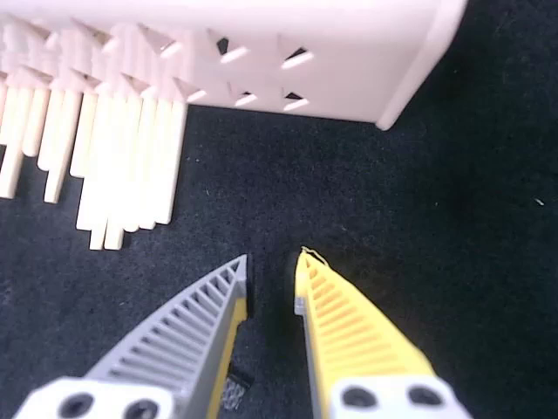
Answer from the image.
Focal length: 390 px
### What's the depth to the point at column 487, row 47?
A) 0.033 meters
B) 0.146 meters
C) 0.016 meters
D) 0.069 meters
B) 0.146 meters

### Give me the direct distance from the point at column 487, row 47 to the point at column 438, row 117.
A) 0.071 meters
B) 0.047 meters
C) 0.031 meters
C) 0.031 meters

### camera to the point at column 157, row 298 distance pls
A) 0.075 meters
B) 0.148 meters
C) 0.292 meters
B) 0.148 meters

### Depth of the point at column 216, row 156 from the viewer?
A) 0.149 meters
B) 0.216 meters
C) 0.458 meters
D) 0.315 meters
A) 0.149 meters

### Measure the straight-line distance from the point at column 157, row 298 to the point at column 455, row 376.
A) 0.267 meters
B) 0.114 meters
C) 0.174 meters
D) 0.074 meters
B) 0.114 meters

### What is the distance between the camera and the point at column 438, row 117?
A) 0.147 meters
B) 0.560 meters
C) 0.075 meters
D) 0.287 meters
A) 0.147 meters

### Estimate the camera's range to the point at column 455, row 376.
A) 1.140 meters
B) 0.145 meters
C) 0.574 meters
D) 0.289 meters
B) 0.145 meters

